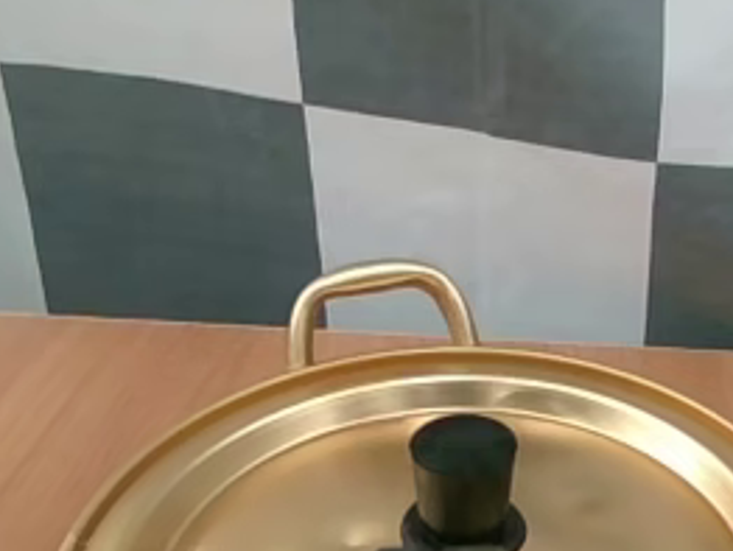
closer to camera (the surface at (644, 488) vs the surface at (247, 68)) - the surface at (644, 488)
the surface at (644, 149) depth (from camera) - 441 millimetres
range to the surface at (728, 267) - 446 millimetres
